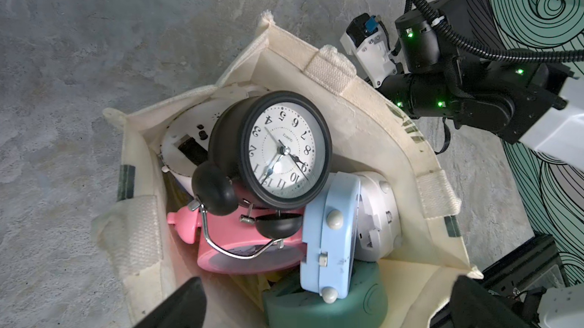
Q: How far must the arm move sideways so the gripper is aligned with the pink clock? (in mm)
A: Should be 75 millimeters to the left.
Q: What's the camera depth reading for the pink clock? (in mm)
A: Around 207 millimeters.
